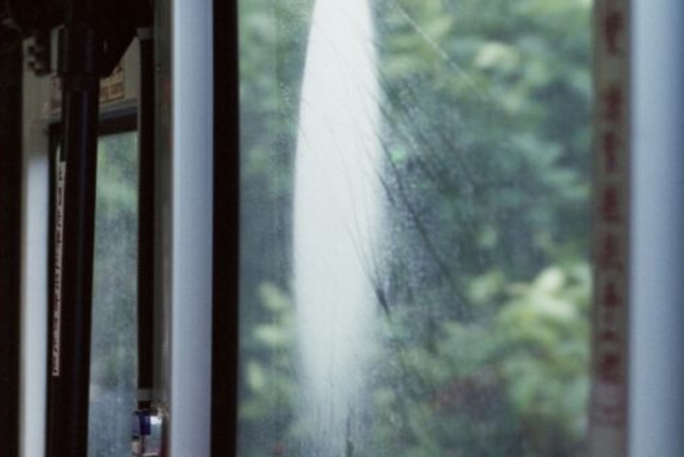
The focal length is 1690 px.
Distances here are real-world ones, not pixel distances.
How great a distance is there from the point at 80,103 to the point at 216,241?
1.08 feet

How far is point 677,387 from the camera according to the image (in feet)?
5.20

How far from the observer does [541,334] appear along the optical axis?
1839 mm

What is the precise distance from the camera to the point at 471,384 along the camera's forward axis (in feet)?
6.56

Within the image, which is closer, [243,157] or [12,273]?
[243,157]

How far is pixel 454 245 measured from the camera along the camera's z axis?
2.04 metres

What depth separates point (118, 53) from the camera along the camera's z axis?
280 centimetres

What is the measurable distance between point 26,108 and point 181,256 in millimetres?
1024

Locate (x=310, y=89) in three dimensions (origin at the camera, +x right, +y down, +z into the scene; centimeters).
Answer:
(-5, -21, 252)

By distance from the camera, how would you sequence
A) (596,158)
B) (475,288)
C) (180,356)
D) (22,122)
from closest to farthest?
1. (596,158)
2. (475,288)
3. (180,356)
4. (22,122)

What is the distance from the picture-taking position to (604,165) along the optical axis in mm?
1624

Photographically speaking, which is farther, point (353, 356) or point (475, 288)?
point (353, 356)

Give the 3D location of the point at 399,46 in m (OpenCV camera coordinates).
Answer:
(0.07, -0.24, 2.19)

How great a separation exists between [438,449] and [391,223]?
324 mm

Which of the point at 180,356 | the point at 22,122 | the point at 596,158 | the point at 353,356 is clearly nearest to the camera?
the point at 596,158

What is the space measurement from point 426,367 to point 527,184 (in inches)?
14.5

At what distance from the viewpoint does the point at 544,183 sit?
1813 millimetres

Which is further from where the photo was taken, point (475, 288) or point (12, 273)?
point (12, 273)

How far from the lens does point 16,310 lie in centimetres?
379

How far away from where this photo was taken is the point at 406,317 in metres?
2.20

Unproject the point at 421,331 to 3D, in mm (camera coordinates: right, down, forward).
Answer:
(101, 132, 2151)

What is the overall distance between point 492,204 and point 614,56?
0.37 metres

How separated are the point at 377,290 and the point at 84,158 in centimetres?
62
